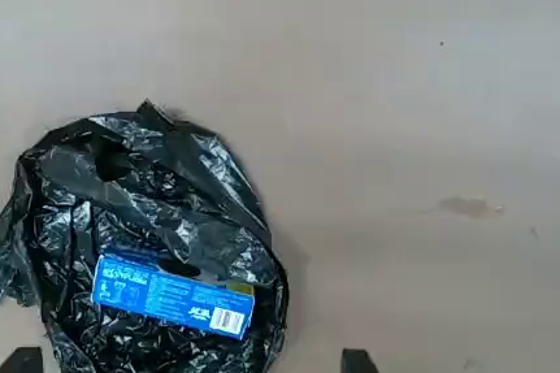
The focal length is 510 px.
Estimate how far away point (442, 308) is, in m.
0.624
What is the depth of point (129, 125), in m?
0.517
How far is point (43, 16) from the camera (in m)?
0.555
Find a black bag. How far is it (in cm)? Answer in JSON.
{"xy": [143, 180], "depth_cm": 50.7}
